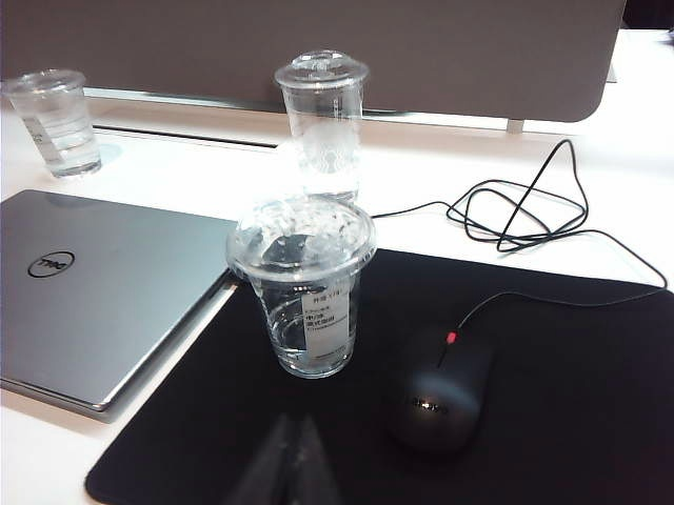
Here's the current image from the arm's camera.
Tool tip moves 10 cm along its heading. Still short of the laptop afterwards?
Yes.
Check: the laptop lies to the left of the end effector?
Yes.
